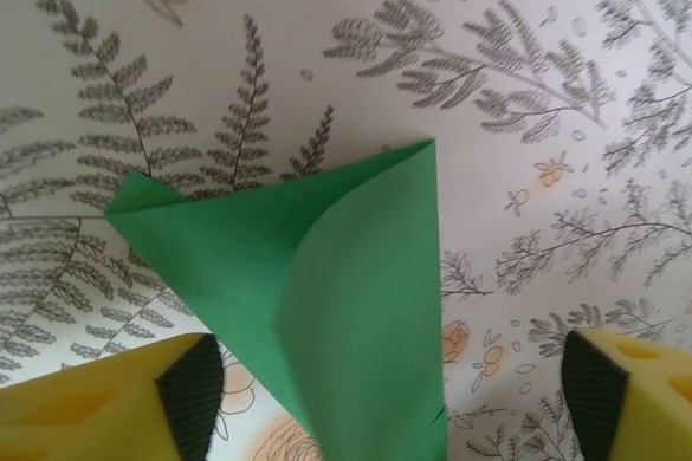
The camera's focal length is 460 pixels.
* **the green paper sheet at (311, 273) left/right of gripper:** left
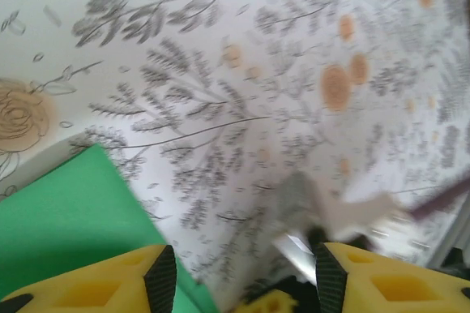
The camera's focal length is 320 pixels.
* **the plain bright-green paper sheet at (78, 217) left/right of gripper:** left
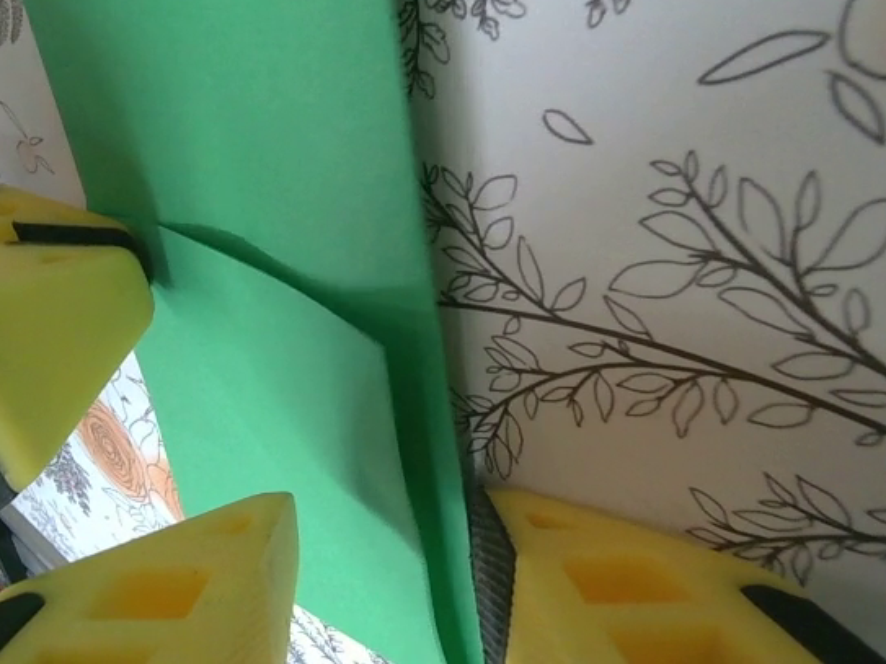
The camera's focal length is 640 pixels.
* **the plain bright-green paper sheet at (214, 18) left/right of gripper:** left
